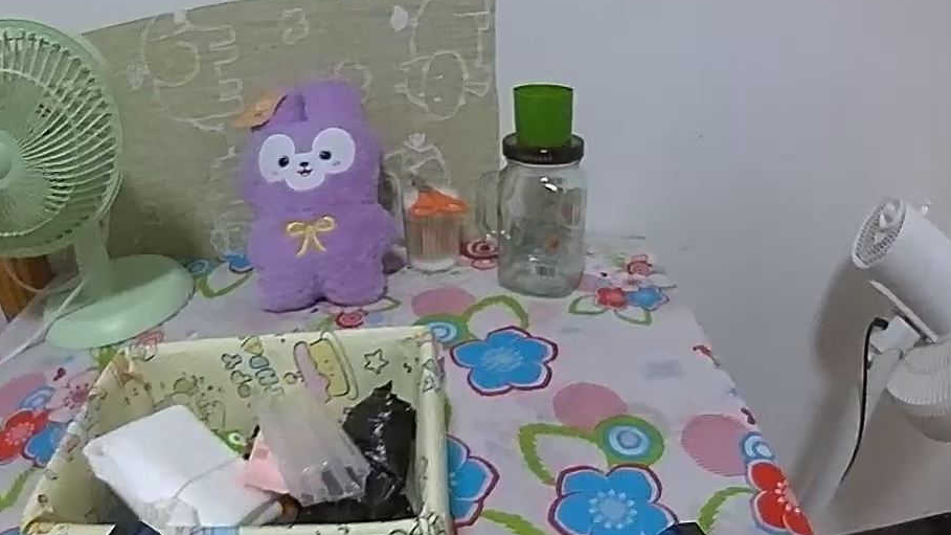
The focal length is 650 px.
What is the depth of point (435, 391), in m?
0.316
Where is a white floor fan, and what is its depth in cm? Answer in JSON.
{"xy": [948, 336], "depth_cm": 51.4}
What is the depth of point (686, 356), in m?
0.484
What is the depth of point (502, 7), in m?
0.562
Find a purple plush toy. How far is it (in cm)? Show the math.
Pixel: (320, 237)
Endpoints: (246, 201), (377, 190)
Size in pixels = sqrt((377 - 246)^2 + (201 - 190)^2) = 131 px
True size: about 12.2 cm
Depth = focal length * true size / size in pixels = 650 * 12.2 / 131 = 60.5 cm
